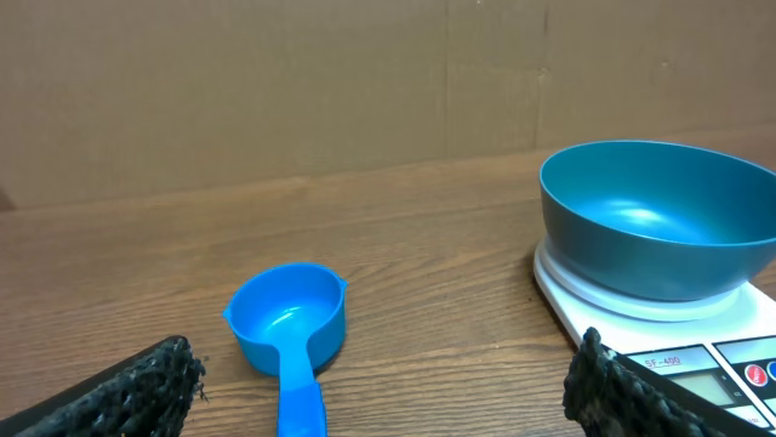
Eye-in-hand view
Cutting the print down the middle and keeping only the right piece, would you still have most of the white scale at (701,340)? Answer in JSON.

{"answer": "yes"}

If x were measured leftward from the right edge, which of the white scale at (701,340) and the image centre would have the higher x, the object or the centre? Answer in JSON.

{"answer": "the centre"}

